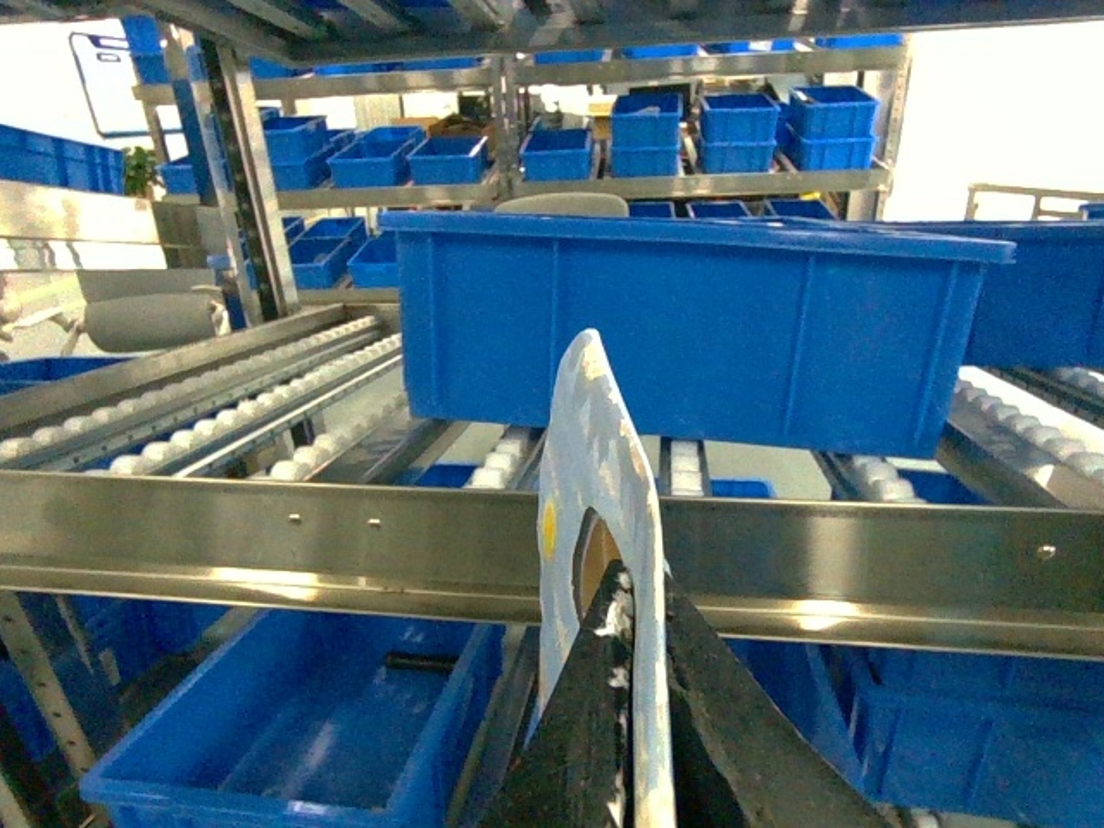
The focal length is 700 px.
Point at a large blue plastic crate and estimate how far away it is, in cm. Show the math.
Pixel: (811, 371)
Opposite edges: (404, 302), (963, 349)
Span in the image = √((963 − 404)² + (349 − 302)²) = 561 px
Real span ≈ 44.5 cm
Distance from the camera = focal length × real span ÷ span in the image = 700 × 44.5 ÷ 561 = 55.5 cm
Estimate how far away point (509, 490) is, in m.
0.473
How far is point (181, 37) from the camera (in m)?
1.105
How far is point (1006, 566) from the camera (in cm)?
44.4
